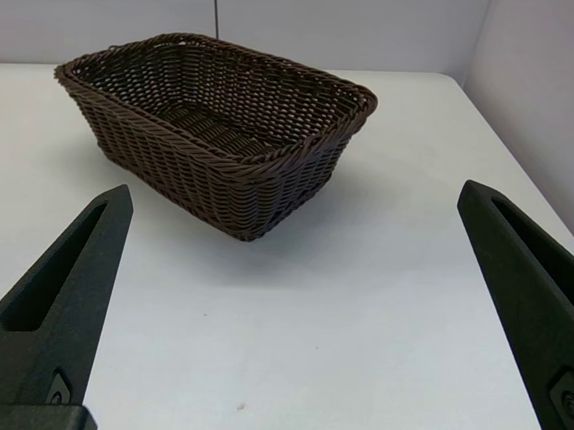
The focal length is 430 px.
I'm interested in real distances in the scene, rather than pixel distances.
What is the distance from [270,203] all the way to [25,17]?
584 millimetres

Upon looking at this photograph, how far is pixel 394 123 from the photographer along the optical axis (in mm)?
561

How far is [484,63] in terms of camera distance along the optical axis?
2.182 ft

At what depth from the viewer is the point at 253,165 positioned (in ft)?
1.010

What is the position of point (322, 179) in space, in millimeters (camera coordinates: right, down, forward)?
(33, -33, 405)

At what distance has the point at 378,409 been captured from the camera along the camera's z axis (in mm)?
255

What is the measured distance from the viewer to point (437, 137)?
1.762 ft

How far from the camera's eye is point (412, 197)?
431mm

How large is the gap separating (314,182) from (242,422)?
0.213m

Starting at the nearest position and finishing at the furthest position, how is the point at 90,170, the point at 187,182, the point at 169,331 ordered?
the point at 169,331
the point at 187,182
the point at 90,170

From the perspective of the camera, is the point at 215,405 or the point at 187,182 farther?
the point at 187,182

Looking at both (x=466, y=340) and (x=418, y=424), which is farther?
(x=466, y=340)

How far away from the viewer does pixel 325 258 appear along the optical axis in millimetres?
356

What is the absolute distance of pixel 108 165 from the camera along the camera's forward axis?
0.458 metres

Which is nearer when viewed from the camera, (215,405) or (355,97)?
(215,405)

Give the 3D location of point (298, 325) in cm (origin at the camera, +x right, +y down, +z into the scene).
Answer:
(0.8, 7.7, 30.0)

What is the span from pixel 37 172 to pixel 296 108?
28.7 centimetres

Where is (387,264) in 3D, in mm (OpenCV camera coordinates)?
(80, 40, 353)

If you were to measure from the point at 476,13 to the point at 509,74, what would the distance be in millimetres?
129

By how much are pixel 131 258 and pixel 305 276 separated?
14.3 centimetres

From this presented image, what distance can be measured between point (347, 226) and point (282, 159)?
10.7cm

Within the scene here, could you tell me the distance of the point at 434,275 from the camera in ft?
1.136

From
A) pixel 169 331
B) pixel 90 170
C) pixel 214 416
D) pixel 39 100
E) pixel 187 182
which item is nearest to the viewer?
pixel 214 416
